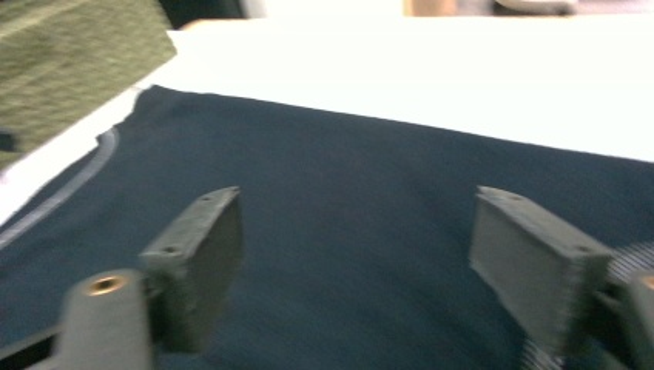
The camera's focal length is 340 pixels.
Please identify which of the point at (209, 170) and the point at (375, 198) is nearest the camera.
The point at (375, 198), by the look of it.
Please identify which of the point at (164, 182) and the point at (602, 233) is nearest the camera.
The point at (602, 233), by the look of it.
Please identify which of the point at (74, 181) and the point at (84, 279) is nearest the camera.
The point at (84, 279), by the look of it.
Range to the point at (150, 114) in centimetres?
Close to 38.8 cm.
